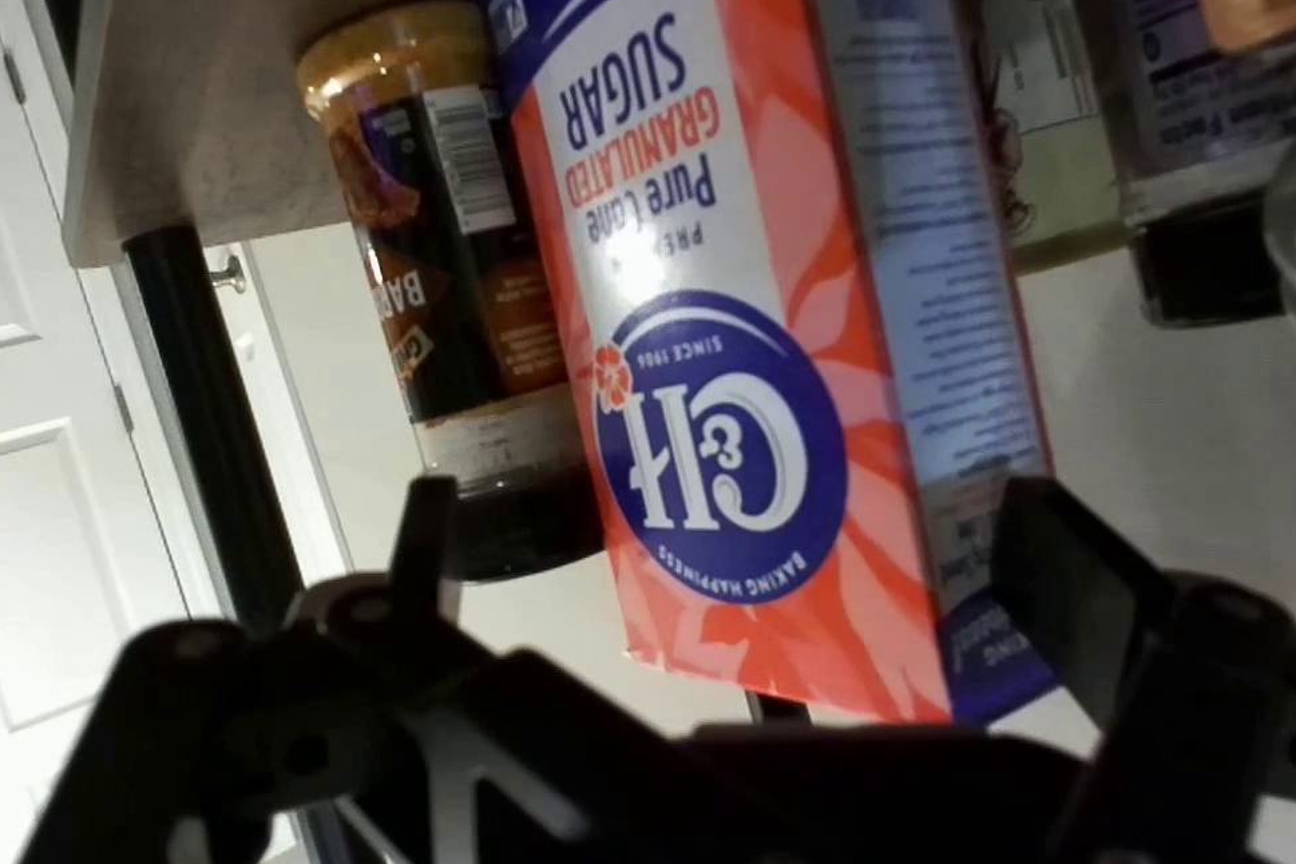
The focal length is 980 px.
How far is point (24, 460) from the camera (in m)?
2.09
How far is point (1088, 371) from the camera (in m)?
0.47
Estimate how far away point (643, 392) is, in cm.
20.4
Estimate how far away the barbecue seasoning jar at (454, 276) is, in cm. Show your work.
Physical size ≈ 13.8 cm
Edge pixels: (380, 10), (536, 572)
Apparent size = sqrt((536 - 380)^2 + (572 - 10)^2) = 583 px
Distance from the camera = focal length * physical size / apparent size = 980 * 13.8 / 583 = 23.2 cm
